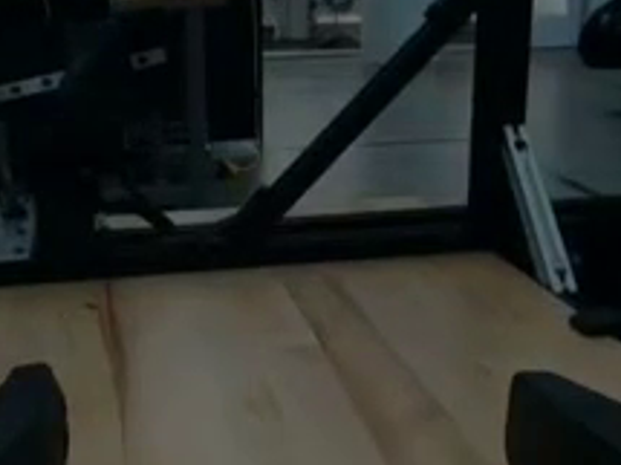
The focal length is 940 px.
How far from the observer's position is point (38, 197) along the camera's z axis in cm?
74.2

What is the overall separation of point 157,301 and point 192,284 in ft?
0.143

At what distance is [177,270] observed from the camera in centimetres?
77.6

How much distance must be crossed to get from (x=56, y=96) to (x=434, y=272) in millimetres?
348

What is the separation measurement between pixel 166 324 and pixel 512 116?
34.7 centimetres

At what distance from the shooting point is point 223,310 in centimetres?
69.1

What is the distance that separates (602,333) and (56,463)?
0.605 metres

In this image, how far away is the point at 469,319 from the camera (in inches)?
26.72

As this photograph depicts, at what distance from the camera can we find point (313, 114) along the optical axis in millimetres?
4530

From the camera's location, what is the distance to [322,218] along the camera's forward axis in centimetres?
85.9

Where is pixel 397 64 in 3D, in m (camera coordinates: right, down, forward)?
(0.069, -0.137, 0.779)

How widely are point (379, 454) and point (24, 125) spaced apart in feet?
0.994

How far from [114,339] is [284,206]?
0.218 meters

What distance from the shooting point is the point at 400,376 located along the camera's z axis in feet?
1.928

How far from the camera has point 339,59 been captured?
15.750 feet

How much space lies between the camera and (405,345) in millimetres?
632

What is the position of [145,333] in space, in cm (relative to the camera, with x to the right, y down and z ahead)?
(-11.6, 7.1, 64.7)

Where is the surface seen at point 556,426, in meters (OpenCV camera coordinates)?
(0.025, 0.020, 0.098)
